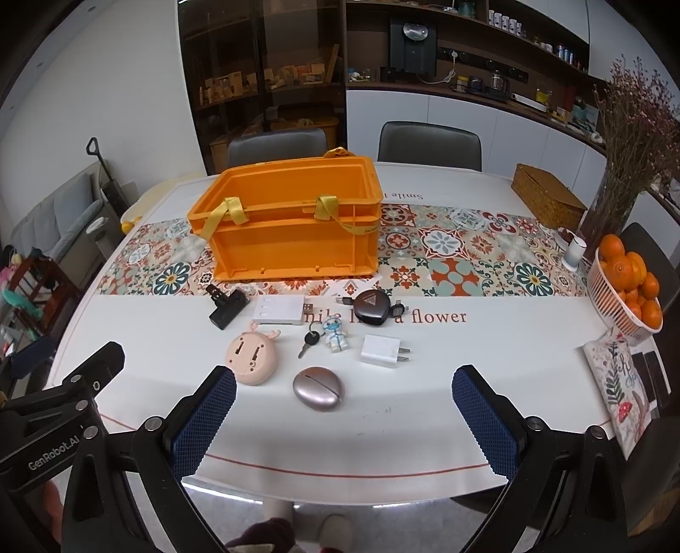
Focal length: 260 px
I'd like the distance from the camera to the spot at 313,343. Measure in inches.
about 13.9 inches

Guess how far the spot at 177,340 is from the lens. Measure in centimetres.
about 36.0 centimetres

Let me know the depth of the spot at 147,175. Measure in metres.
about 1.512 metres

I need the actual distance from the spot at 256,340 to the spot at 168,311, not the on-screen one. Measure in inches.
about 8.8 inches

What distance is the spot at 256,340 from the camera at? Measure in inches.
about 12.6 inches

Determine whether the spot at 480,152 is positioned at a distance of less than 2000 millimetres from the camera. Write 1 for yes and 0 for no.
1

